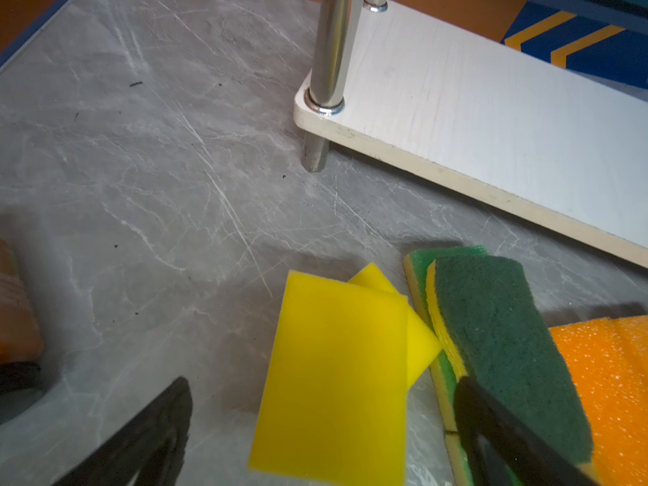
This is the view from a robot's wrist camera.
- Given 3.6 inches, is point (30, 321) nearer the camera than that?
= no
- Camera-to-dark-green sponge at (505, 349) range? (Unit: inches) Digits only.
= 6.5
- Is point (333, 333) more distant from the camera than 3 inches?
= yes
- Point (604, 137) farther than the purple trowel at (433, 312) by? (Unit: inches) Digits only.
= not in view
